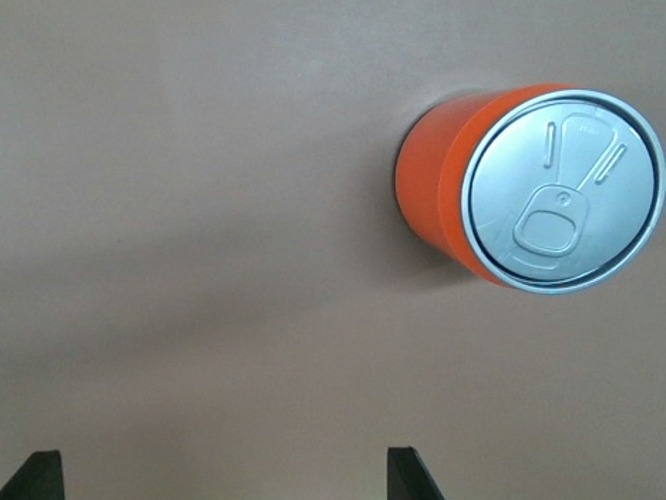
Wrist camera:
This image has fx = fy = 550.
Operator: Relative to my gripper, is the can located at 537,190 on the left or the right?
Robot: Right.
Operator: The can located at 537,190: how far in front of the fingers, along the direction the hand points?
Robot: 281 millimeters.
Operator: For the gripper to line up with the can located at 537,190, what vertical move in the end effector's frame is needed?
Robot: Up by 80 millimeters.
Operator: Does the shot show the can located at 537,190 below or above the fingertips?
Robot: Above.
